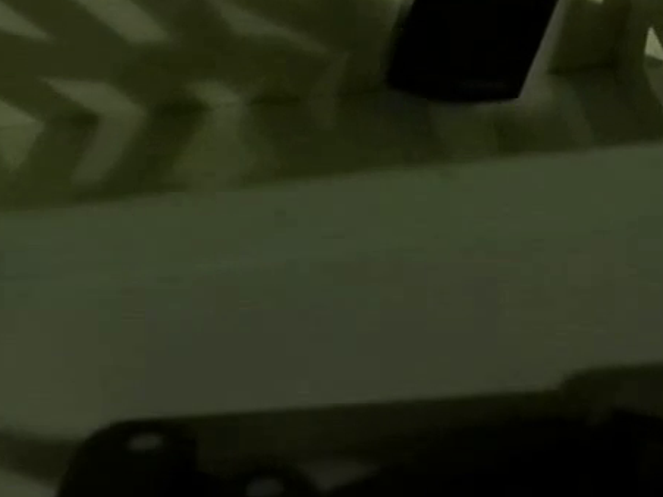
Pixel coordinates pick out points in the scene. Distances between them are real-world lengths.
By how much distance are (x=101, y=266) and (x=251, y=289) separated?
0.64 inches

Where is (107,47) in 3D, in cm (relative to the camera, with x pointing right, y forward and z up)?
(-9.5, 46.5, 8.6)

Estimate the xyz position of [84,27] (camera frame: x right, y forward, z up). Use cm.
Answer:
(-10.3, 45.7, 9.3)

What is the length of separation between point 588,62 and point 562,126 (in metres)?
0.039

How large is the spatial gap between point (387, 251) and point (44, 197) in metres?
0.373

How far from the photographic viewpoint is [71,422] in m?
0.133

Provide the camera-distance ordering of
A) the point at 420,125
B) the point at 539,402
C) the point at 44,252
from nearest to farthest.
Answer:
the point at 44,252 → the point at 539,402 → the point at 420,125

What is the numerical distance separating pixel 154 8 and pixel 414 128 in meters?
0.124

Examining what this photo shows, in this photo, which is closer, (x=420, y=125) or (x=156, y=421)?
(x=156, y=421)

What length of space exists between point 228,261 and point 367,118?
1.241 ft

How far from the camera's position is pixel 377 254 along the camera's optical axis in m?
0.116

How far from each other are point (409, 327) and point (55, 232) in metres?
0.041

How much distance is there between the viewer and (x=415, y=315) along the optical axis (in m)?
0.124

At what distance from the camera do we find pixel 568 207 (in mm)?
118

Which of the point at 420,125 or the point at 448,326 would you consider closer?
the point at 448,326

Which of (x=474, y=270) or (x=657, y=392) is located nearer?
(x=474, y=270)

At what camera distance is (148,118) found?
0.493 meters

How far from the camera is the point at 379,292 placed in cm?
12.1

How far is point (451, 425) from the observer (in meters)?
0.142

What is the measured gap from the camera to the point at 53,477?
141 mm

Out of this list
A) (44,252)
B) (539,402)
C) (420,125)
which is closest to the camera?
(44,252)

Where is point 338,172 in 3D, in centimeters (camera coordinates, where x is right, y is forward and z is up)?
(0.3, 47.1, 3.3)

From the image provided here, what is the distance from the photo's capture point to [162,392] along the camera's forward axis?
0.427 feet
